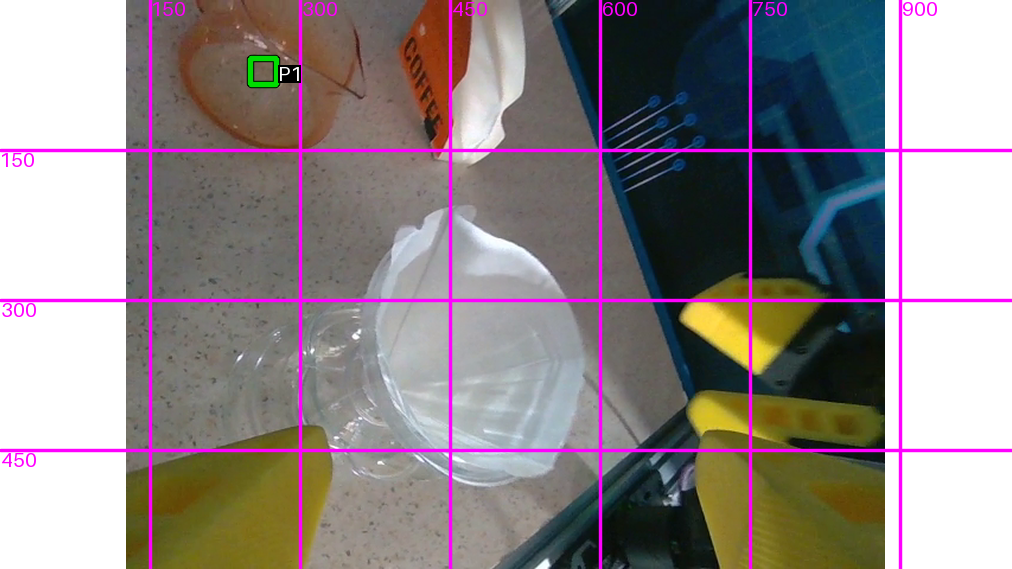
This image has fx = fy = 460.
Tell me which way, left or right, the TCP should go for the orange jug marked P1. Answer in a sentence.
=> Horizontally, the orange jug marked P1 is offset from the gripper to the left.
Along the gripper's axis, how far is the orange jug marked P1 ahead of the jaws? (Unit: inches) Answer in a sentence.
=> Counting only the direction the gripper points, the orange jug marked P1 is ahead of the jaw tips by 12.5 in.
